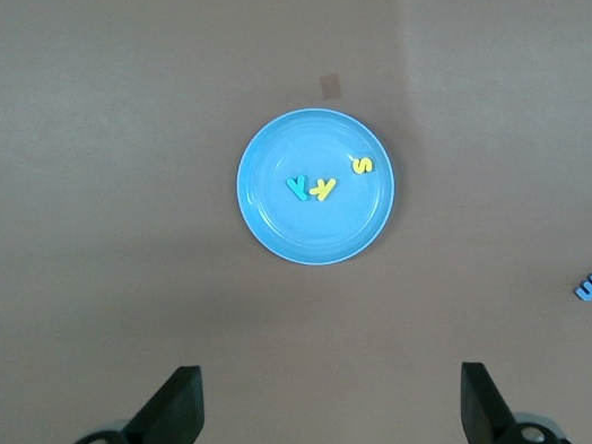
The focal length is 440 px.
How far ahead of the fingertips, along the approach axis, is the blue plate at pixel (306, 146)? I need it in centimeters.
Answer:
41.0 cm.
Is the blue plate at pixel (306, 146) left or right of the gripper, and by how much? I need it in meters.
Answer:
Left by 0.061 m.
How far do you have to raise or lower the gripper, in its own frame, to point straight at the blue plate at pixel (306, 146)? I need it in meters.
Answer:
Up by 0.105 m.
